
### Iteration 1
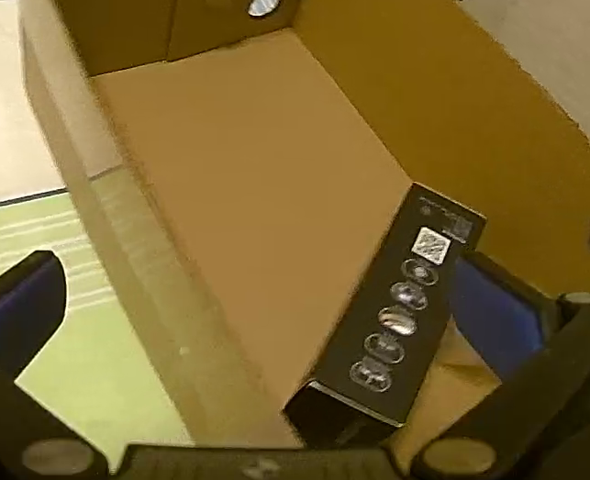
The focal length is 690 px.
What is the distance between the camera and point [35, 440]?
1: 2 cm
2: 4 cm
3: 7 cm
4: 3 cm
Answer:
3

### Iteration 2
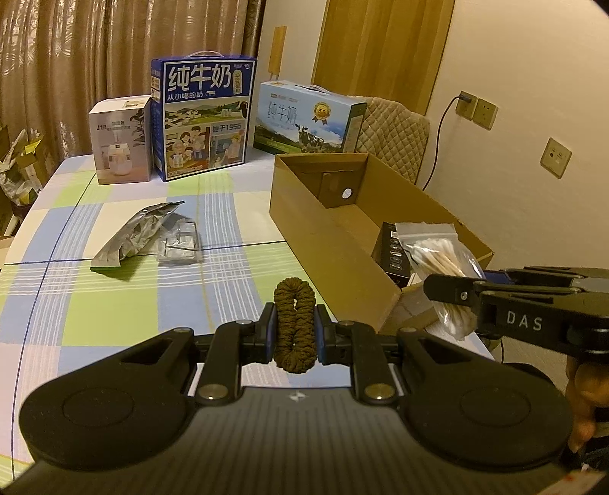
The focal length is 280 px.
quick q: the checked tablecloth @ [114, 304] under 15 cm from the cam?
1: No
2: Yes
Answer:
1

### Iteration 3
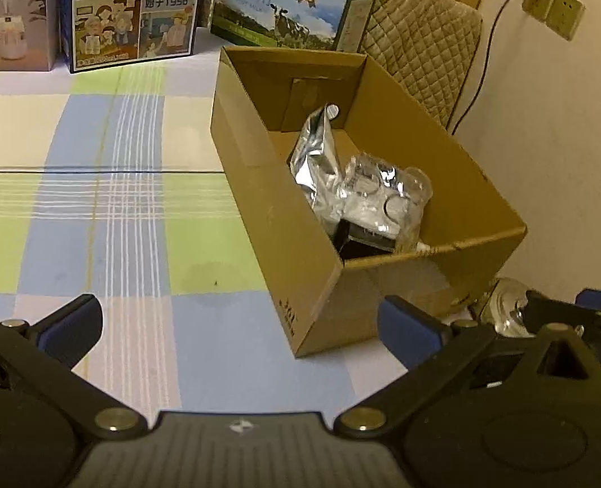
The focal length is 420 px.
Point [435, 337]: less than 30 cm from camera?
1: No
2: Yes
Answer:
2
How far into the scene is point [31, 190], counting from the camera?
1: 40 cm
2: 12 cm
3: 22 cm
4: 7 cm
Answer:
1
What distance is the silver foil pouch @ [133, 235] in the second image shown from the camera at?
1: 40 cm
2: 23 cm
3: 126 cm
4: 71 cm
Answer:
1
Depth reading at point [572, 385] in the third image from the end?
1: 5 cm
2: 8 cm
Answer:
2
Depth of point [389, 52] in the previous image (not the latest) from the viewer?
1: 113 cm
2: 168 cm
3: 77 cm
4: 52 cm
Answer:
3
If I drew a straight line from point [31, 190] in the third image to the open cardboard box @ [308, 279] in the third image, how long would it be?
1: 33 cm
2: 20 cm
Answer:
1
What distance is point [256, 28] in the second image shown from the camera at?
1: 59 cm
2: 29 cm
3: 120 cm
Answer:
3
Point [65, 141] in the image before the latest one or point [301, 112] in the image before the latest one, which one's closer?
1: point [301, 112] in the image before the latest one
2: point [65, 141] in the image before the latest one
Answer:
1
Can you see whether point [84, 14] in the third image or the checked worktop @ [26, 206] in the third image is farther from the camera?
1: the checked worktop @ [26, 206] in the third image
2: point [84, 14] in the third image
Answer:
2
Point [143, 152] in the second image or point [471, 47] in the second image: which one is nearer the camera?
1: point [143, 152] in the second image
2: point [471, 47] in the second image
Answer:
1
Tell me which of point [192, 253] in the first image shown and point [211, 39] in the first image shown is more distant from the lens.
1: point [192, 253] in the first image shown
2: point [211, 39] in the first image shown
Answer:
2
